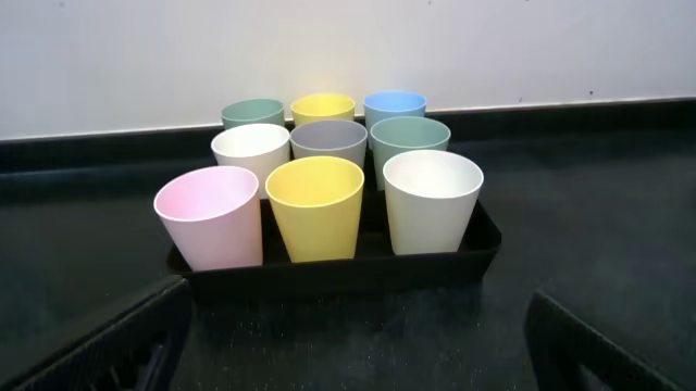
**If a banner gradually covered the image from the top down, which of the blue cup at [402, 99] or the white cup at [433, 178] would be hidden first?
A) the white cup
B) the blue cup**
B

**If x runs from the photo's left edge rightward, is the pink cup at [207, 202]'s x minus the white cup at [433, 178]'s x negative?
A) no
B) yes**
B

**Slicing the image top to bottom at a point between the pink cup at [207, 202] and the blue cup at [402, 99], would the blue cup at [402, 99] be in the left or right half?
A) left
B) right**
B

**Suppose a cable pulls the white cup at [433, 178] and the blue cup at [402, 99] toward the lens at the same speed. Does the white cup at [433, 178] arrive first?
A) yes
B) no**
A

